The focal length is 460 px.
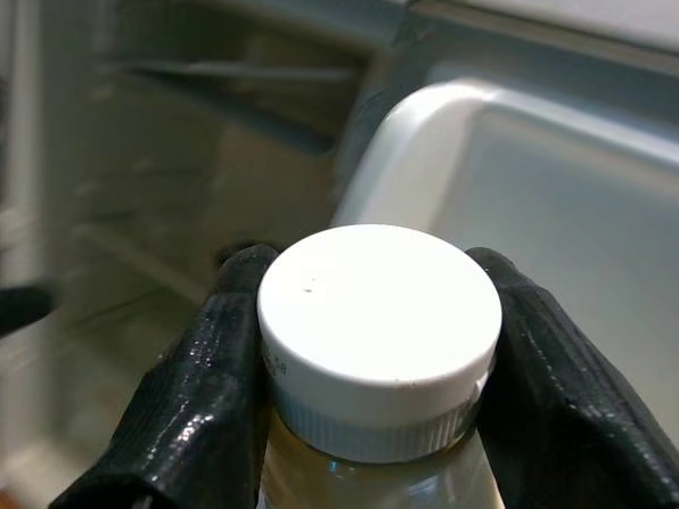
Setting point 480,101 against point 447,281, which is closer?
point 447,281

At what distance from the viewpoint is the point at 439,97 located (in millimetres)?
181

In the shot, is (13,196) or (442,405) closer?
(442,405)

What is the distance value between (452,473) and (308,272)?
0.127ft

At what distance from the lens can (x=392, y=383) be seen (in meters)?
0.058

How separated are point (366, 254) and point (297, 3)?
0.334 meters

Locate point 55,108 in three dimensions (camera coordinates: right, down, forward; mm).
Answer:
(-323, -165, 514)

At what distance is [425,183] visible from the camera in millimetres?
194

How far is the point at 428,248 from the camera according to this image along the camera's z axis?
7.9 centimetres

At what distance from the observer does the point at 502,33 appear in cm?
22.0

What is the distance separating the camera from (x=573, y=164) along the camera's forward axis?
0.190 m

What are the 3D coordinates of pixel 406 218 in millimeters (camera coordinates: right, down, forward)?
(28, -16, 196)

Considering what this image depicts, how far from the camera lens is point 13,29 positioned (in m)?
0.458

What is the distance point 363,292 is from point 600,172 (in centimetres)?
15.8

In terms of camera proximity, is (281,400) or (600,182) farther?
(600,182)

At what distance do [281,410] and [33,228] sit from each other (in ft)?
1.997

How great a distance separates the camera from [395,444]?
0.213ft

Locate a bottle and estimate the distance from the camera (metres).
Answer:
(381, 339), 0.063 metres
